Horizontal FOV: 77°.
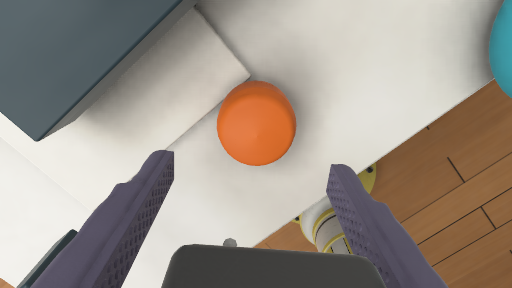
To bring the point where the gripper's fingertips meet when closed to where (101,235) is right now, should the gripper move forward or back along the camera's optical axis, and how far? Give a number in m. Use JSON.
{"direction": "back", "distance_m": 0.072}

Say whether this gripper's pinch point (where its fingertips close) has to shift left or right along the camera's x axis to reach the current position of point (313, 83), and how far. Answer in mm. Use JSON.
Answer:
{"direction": "right", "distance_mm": 45}

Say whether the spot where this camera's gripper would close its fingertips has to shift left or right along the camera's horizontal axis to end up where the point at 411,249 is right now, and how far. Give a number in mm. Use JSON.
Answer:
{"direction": "right", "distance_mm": 53}

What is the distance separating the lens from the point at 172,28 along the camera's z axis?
0.726ft

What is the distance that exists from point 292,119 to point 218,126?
48mm

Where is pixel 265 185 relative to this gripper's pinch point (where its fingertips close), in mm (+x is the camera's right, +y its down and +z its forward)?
(10, 21, 103)

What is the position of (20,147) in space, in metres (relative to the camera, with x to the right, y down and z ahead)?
(-0.184, 0.003, 0.251)

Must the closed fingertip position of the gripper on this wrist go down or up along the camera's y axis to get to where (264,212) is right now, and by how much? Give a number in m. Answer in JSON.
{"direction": "down", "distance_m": 0.045}

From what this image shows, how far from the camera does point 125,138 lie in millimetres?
250

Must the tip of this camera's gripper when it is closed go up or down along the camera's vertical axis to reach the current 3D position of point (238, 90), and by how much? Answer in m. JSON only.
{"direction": "up", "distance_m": 0.049}

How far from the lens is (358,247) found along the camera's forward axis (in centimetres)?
11.9

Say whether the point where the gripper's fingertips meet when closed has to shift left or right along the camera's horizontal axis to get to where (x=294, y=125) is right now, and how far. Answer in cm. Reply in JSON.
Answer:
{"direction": "right", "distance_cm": 2.7}

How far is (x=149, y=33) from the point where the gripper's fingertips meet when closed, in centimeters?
9.3

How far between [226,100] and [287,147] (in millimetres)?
50

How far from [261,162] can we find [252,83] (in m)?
0.054

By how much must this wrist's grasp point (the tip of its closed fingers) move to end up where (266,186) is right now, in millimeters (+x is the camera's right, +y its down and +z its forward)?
(11, 21, 104)

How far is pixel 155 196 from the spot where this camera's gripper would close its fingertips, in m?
0.053

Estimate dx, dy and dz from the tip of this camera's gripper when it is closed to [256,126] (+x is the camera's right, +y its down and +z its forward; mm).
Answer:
(2, -25, 29)

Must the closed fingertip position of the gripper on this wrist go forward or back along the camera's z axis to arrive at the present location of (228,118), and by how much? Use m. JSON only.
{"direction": "forward", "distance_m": 0.031}

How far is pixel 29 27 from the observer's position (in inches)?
6.62
